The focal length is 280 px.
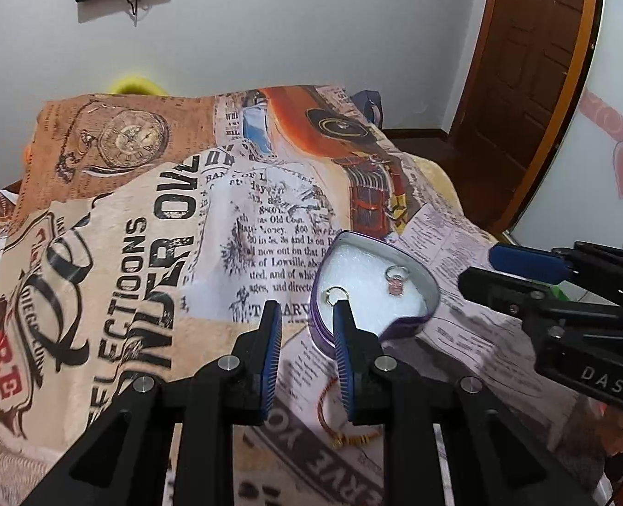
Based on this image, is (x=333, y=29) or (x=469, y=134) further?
(x=469, y=134)

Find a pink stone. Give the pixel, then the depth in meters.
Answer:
(397, 280), 0.221 meters

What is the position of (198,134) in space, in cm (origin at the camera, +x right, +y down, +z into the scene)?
(-21.2, -22.0, 46.7)

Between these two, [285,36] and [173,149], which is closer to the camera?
[173,149]

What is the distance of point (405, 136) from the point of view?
183.9 centimetres

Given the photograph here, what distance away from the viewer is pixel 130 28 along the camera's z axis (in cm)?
69.0

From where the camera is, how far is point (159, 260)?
0.706 feet

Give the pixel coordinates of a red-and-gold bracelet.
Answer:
(340, 441)

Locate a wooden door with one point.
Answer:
[534,52]

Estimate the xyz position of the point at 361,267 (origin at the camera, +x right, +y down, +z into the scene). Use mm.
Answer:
(41, 12, 229)

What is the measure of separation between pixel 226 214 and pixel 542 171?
3.940ft

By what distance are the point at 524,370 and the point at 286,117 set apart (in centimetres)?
59.7

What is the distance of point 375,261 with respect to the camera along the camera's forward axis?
23.3 centimetres

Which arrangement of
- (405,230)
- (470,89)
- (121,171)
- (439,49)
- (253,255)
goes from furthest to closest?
(470,89)
(439,49)
(121,171)
(405,230)
(253,255)

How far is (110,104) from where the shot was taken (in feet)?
1.22

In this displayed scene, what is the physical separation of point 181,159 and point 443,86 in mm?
1975

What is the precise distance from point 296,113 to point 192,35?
81.6 cm

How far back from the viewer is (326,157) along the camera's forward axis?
48.3 centimetres

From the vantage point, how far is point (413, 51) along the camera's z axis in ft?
4.33

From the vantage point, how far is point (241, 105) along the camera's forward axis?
595 mm

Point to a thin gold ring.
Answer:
(336, 295)
